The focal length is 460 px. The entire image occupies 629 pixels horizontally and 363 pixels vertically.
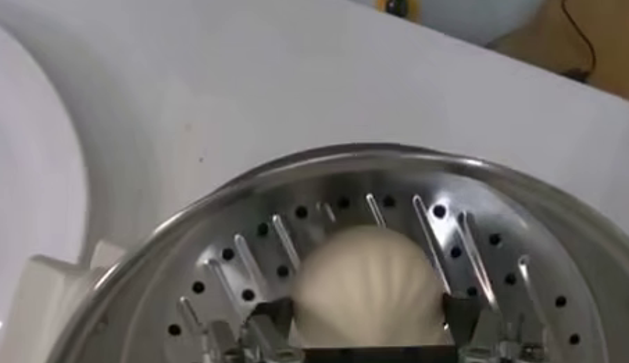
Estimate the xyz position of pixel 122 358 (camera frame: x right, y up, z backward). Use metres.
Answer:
(-0.101, -0.093, -0.246)

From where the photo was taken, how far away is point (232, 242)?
0.818 ft

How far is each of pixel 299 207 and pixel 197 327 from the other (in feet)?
0.286

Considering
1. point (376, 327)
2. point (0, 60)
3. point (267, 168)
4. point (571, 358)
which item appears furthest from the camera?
point (0, 60)

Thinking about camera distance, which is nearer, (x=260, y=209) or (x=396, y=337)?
(x=396, y=337)

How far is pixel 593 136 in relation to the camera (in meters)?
0.375

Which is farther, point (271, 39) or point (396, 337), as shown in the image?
point (271, 39)

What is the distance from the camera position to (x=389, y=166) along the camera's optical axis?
177 millimetres

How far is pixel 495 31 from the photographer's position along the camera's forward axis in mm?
843

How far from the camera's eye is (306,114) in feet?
1.273

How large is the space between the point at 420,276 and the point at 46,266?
171 millimetres

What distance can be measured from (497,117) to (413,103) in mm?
74

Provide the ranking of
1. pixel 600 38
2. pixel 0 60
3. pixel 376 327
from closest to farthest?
pixel 376 327 < pixel 0 60 < pixel 600 38

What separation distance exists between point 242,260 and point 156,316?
0.056 metres

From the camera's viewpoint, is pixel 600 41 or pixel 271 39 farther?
pixel 600 41

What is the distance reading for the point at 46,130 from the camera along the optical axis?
377 mm

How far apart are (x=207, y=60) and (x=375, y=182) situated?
0.694ft

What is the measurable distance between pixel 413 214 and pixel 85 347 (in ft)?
0.544

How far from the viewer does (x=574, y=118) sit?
375 mm

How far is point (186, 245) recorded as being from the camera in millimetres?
246

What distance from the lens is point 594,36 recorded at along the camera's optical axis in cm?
107.5

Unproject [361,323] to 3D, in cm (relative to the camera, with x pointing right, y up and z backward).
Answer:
(2.3, -6.8, -21.7)

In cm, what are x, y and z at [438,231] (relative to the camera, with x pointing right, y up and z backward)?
(6.8, -2.7, -24.5)
